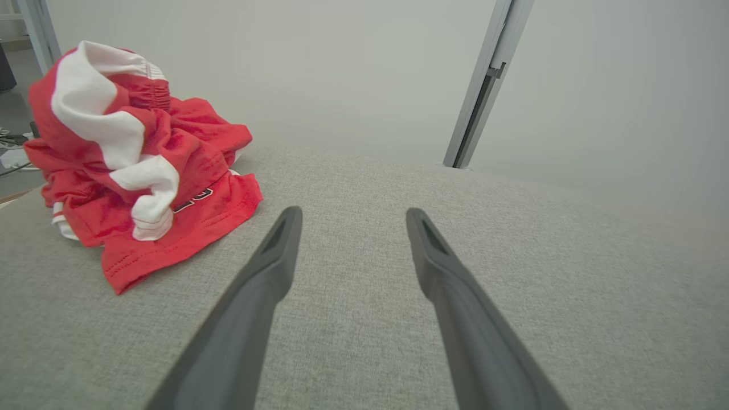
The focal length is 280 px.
- the spot at (212, 37) depth value (millimetres): 600
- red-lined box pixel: red-lined box not found
- depth reading for the garment at (142, 165) (millimetres): 190
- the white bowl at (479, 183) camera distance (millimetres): no white bowl in this image
